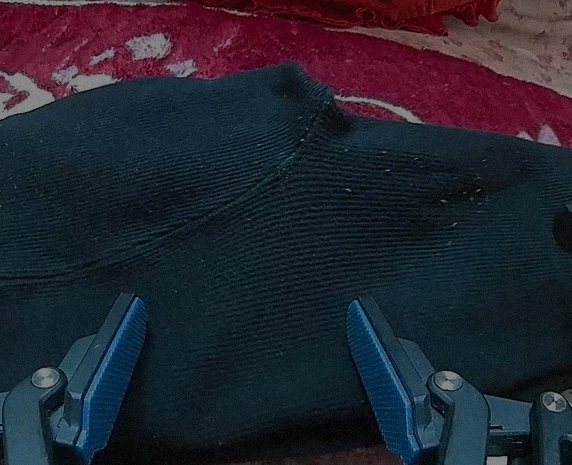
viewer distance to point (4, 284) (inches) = 4.6
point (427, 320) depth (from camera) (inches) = 5.3
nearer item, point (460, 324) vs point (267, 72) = point (460, 324)
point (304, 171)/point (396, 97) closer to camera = point (304, 171)
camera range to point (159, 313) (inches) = 4.9
